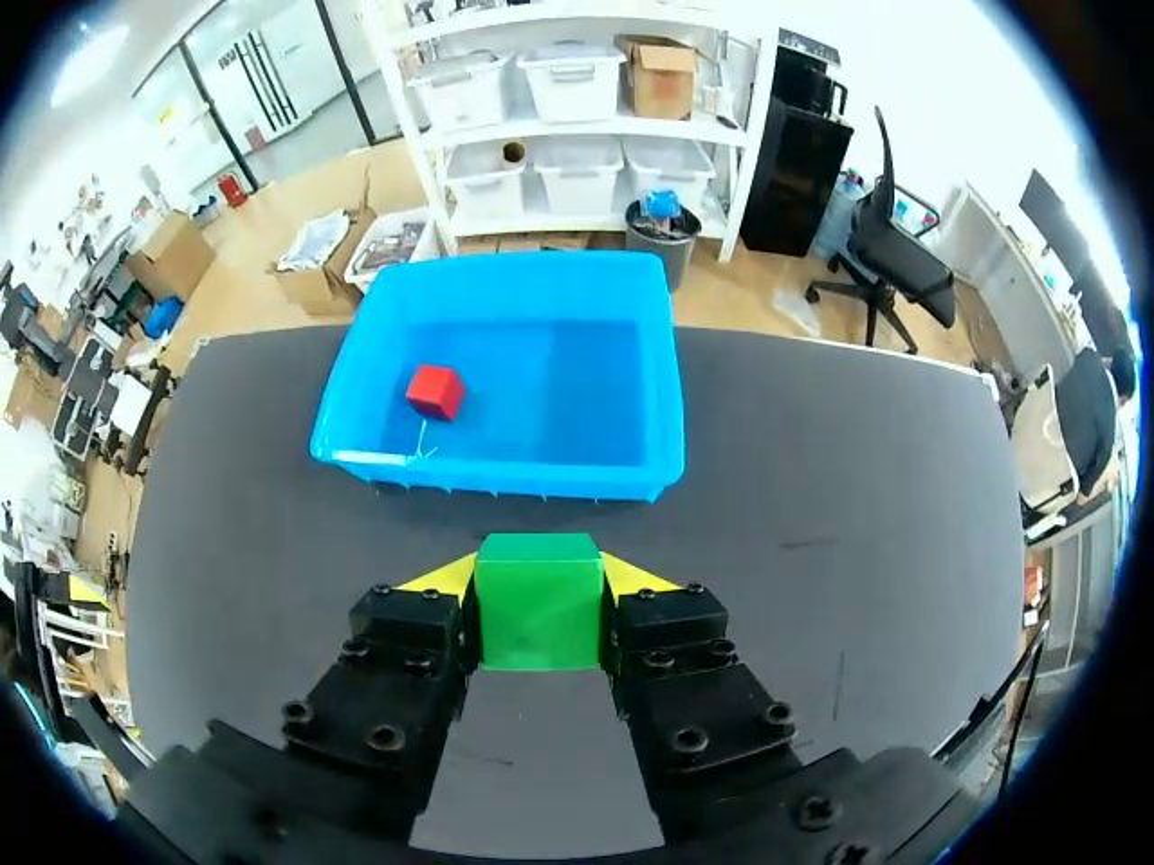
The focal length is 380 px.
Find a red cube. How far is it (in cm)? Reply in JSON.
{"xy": [435, 391], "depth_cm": 26.1}
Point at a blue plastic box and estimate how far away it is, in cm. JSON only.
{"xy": [554, 341], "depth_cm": 30.3}
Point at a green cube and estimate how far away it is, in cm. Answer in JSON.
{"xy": [538, 584], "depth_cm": 9.1}
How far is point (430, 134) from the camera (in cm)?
94.5
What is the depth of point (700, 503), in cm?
24.0
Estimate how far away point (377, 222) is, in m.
1.338
